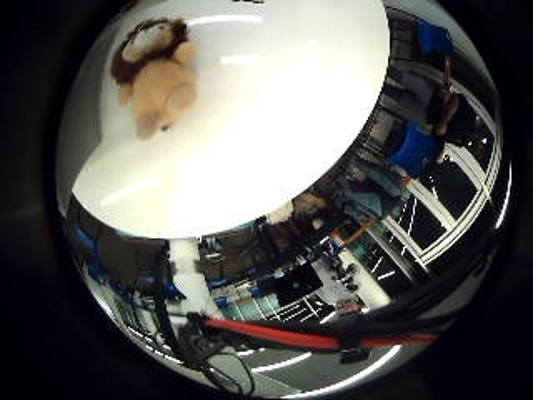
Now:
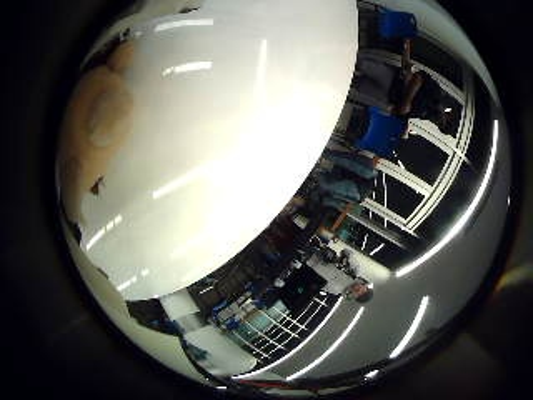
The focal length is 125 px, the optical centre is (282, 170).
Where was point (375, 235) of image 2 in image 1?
[389, 261]
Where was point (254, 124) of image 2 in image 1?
[280, 118]
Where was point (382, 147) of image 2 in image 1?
[415, 167]
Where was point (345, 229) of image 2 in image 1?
[361, 245]
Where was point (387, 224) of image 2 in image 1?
[404, 252]
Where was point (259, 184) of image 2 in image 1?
[278, 164]
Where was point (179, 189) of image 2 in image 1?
[223, 150]
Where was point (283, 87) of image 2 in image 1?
[306, 94]
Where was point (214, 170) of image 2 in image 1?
[248, 144]
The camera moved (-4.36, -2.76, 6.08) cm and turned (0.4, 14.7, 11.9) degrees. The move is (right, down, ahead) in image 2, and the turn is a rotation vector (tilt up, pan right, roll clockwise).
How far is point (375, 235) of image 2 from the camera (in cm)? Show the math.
Same point in image 1: (389, 261)
Lens distortion: too large to triangulate
Depth: about 489.1 cm
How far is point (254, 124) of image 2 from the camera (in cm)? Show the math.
Same point in image 1: (280, 118)
Lens distortion: small
With the camera's turn undone = (280, 118) rotated by (-0.4, -14.7, -11.9) degrees = (236, 122)
Disparity in x = 236 - 254 = -18 px
Pixels from centre = 236 - 282 = -46 px
Depth = (focal length * move right - pixels from centre * move ahead) / disparity = (125 * (-4.36) - (-46) * 6.08) / (-18) = (-545 - (-279.68)) / (-18) = -265.32 / (-18) = 14.7 cm
